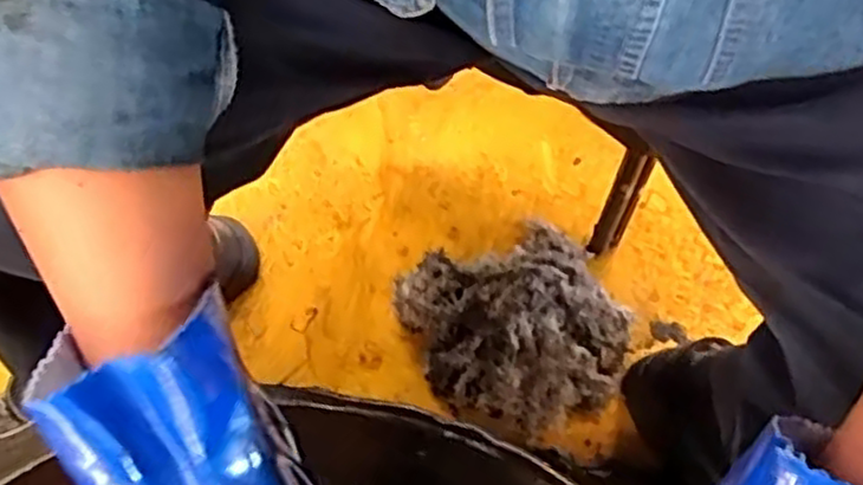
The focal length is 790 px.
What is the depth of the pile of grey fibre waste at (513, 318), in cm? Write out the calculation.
Edge pixels: (443, 250), (533, 442)
Real size ≈ 19.8 cm
Size in the image = √((533 - 443)² + (442 - 250)²) = 212 px
Distance = focal length × real size / size in the image = 790 × 19.8 / 212 = 73.8 cm
